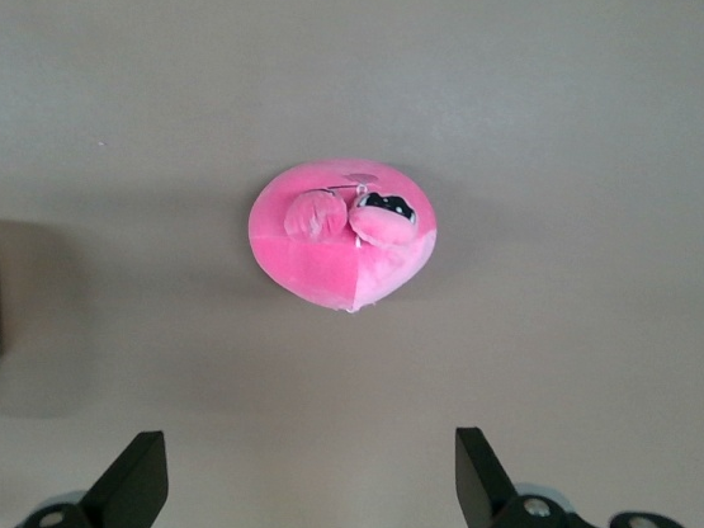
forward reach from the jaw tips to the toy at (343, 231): 25.0 cm
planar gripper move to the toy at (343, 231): 1.2 cm to the right, 5.4 cm up
